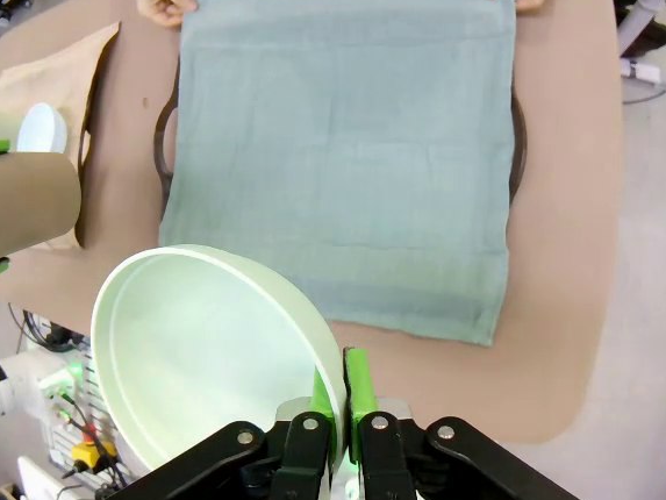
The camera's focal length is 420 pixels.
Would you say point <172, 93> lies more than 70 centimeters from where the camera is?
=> Nope
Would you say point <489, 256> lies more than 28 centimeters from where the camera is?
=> Yep
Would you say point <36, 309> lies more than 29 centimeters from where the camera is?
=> Yep
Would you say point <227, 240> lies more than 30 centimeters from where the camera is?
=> Yep
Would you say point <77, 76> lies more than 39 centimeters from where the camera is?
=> Yep
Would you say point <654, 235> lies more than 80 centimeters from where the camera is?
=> Yep
